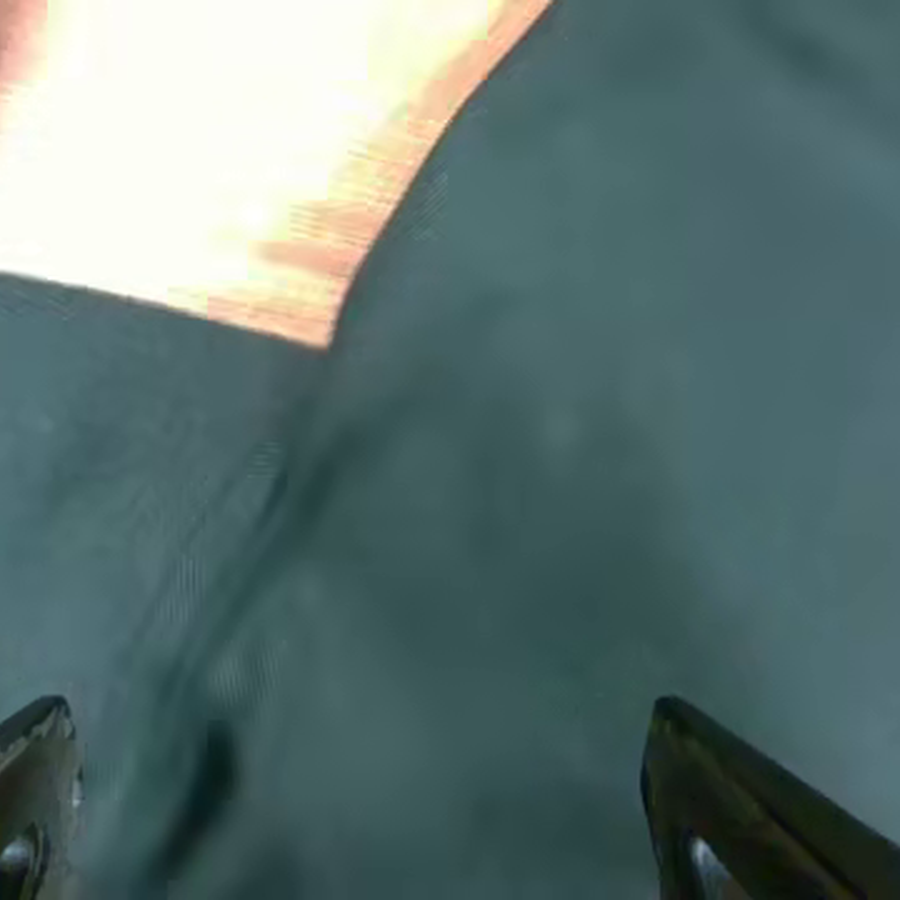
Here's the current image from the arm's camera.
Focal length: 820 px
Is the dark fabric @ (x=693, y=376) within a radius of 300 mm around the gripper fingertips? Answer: Yep.
